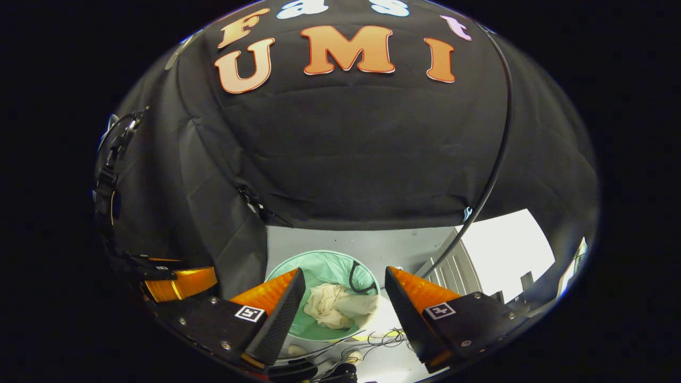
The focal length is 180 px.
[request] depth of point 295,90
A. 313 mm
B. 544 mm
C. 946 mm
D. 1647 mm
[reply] B
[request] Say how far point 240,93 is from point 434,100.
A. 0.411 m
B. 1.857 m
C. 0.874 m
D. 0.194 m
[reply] C
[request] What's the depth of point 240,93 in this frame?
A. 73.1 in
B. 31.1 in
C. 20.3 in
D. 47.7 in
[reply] C
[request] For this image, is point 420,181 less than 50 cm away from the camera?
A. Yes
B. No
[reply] B
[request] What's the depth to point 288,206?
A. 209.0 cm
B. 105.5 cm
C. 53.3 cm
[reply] B
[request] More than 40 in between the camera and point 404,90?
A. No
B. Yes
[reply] A
